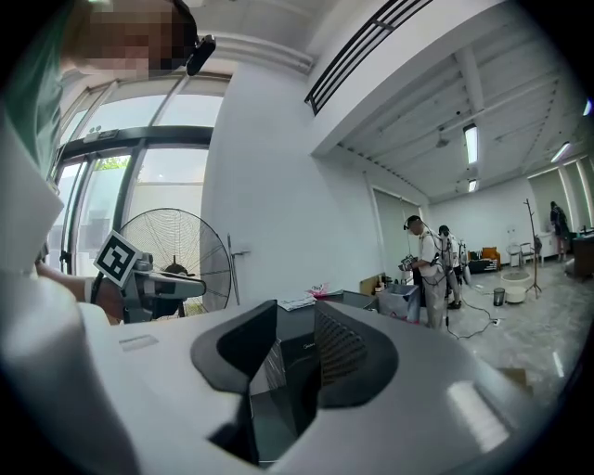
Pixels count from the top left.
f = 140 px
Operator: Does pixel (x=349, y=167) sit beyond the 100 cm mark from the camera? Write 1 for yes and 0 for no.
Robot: 1
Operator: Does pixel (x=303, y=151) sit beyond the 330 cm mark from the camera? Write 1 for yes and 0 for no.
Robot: 0
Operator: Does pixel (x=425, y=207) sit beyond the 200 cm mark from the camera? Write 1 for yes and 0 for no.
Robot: 1
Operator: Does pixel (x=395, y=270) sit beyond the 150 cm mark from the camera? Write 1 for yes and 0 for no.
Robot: 1
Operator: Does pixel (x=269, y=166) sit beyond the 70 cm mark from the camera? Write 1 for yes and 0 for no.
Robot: 1
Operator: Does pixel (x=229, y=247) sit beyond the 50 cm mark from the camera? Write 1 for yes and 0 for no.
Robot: 1
